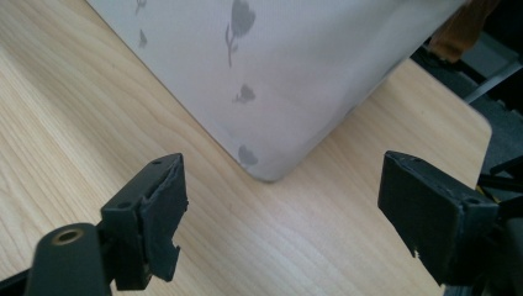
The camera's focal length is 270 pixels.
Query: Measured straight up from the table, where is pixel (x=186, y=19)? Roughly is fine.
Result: It's 3 inches up.
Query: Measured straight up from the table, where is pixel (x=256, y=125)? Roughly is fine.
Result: It's 2 inches up.
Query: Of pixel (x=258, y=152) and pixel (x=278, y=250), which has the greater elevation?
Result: It's pixel (x=258, y=152).
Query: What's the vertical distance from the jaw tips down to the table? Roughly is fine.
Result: The drop is 4 inches.
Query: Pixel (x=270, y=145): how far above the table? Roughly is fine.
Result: It's 2 inches up.
